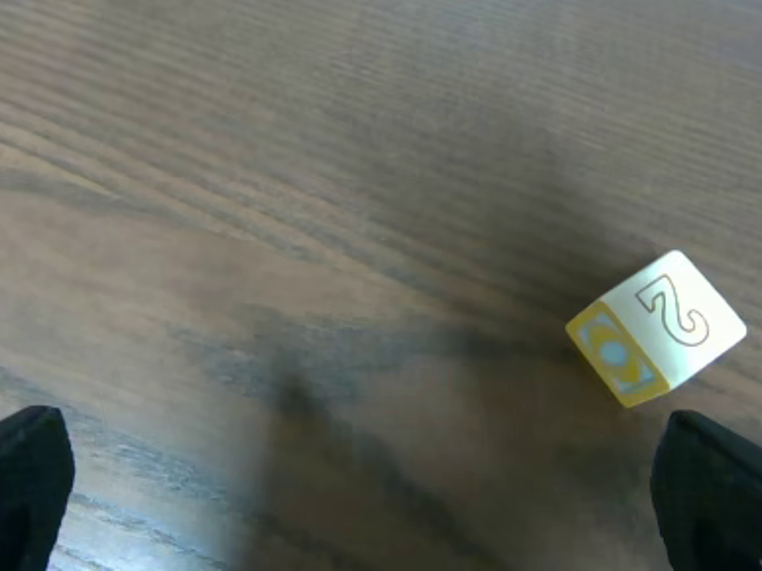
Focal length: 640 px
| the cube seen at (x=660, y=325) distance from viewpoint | 17.1 cm |
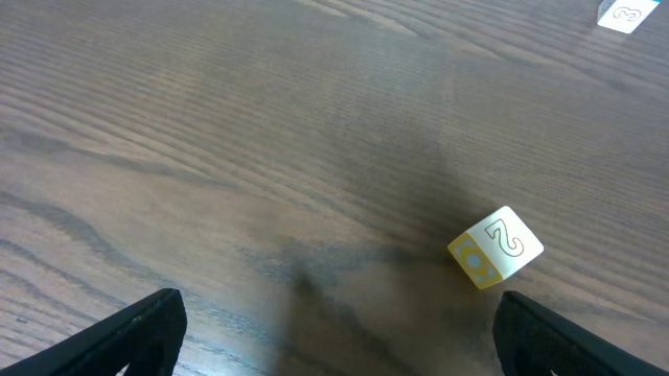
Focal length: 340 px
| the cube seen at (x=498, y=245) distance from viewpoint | 17.1 cm |
